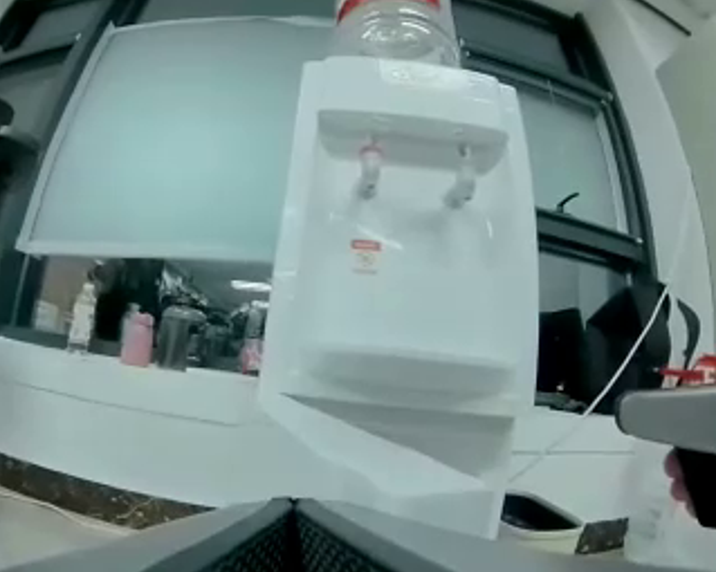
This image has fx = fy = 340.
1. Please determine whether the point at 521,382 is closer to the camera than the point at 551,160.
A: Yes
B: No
A
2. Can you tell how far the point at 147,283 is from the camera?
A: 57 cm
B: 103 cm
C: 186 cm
B
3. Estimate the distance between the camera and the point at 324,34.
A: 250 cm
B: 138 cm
B
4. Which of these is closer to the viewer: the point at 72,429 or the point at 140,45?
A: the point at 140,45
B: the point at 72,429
B
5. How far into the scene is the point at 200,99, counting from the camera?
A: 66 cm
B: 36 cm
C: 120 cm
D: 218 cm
C
